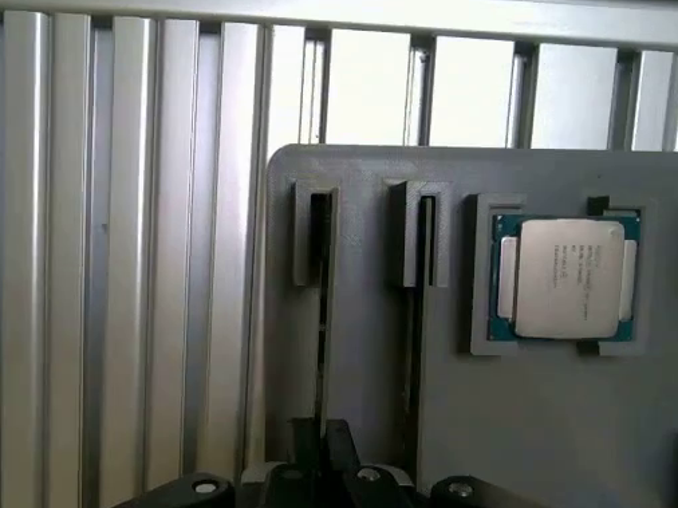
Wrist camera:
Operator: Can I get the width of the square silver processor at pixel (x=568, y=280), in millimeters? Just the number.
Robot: 39
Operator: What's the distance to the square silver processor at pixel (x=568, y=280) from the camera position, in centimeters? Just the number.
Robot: 18.4
